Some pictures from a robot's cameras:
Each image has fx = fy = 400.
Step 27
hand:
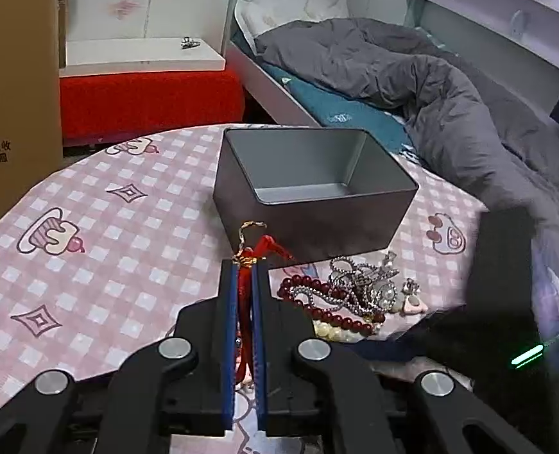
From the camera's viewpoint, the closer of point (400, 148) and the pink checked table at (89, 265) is the pink checked table at (89, 265).
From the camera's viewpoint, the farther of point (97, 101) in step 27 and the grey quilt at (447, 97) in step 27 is point (97, 101) in step 27.
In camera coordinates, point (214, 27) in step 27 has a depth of 64 inches.
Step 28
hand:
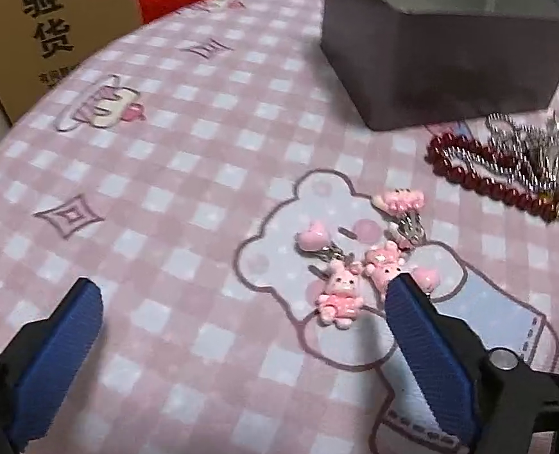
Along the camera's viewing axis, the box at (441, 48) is 6 inches out.
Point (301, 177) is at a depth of 7 inches.
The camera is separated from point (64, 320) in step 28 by 3 inches.
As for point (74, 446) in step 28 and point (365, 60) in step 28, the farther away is point (365, 60) in step 28.
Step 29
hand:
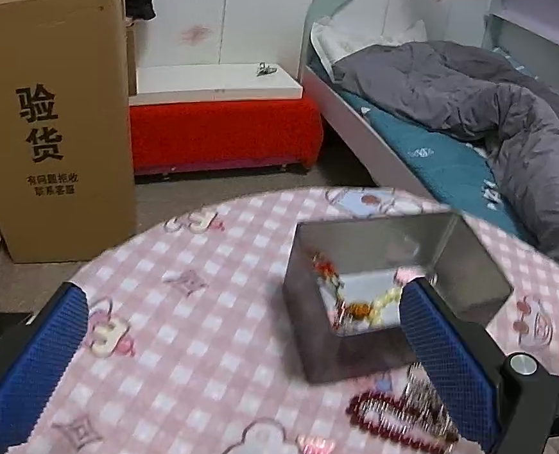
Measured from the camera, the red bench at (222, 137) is 56 inches away.
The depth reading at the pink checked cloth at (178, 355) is 10 inches.
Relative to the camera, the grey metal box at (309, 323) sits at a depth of 10 inches.
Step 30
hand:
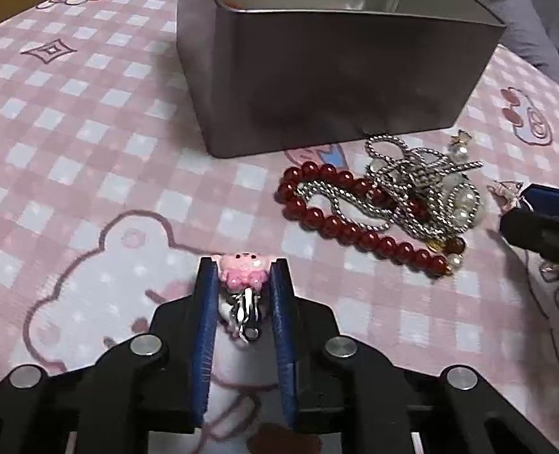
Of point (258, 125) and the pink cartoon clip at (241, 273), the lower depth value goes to the pink cartoon clip at (241, 273).
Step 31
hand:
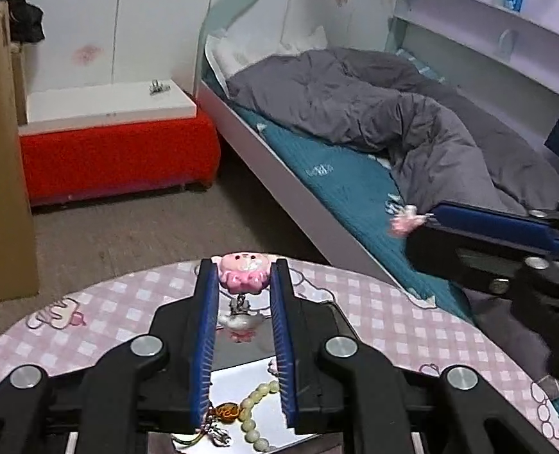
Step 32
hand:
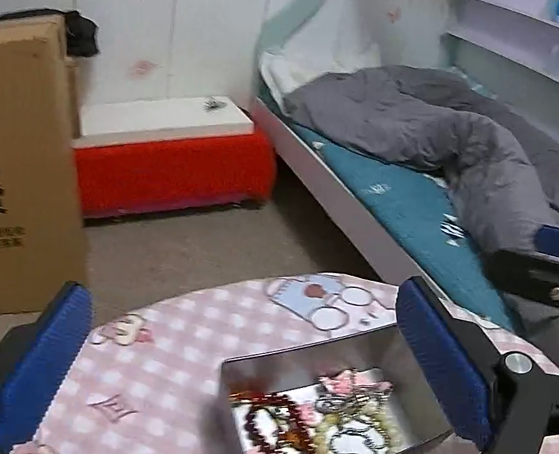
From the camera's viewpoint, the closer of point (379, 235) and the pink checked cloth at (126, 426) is the pink checked cloth at (126, 426).
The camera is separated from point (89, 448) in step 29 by 7 inches.
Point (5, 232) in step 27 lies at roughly 10 inches from the camera.
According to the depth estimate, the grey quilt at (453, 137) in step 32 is 43 inches from the camera.
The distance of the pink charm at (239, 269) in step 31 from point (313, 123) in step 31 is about 47 inches.
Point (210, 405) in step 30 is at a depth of 4 inches.
